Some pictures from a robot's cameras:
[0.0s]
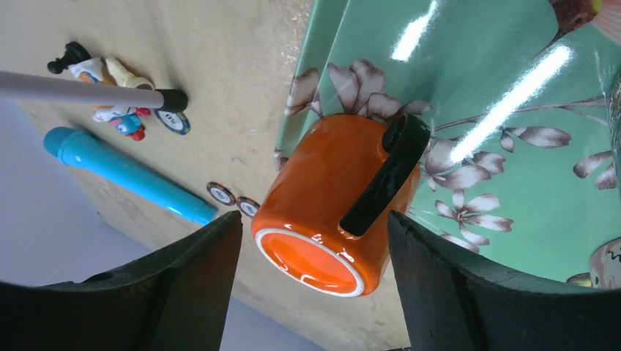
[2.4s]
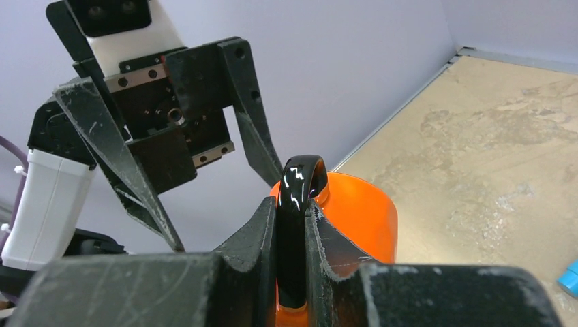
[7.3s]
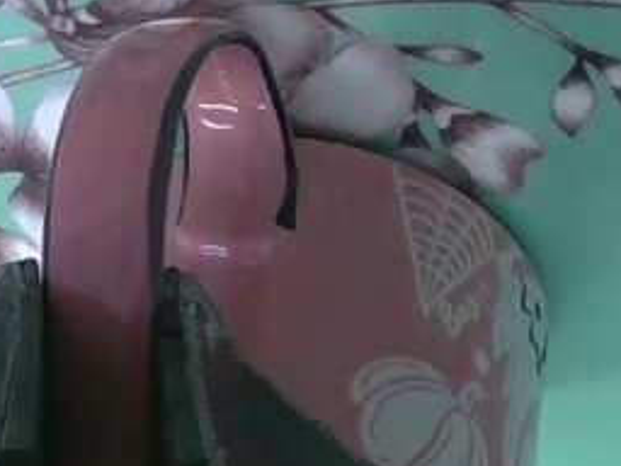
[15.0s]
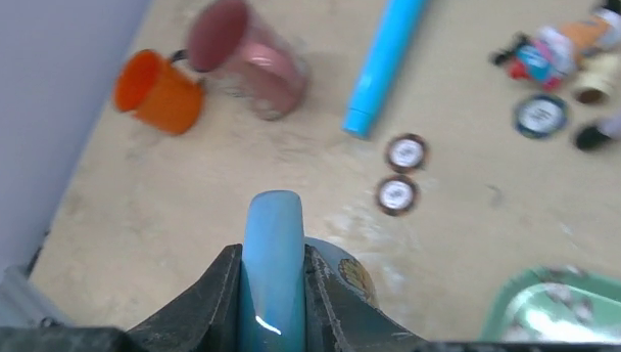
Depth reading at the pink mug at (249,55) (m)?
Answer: 0.420m
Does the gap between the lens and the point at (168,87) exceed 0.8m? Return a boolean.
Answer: False
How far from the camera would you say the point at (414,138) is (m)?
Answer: 0.428m
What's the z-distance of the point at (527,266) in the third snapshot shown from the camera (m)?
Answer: 0.199m
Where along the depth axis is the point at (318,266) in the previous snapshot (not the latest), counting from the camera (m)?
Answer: 0.166m
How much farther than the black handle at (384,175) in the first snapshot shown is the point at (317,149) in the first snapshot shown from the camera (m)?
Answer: 0.040m
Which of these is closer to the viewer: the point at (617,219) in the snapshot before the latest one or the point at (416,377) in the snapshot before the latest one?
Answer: The point at (416,377) in the snapshot before the latest one
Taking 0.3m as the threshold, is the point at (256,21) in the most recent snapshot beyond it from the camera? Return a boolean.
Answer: True
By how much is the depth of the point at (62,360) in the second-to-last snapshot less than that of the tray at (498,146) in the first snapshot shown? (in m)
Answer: 0.064m
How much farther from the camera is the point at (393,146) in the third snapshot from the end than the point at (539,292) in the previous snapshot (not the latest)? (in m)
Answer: 0.510m
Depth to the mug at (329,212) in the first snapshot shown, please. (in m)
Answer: 0.162m
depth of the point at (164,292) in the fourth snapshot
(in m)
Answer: 0.529m
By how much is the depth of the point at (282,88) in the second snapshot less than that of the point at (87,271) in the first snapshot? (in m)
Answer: 0.132m
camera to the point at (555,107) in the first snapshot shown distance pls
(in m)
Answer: 0.145m
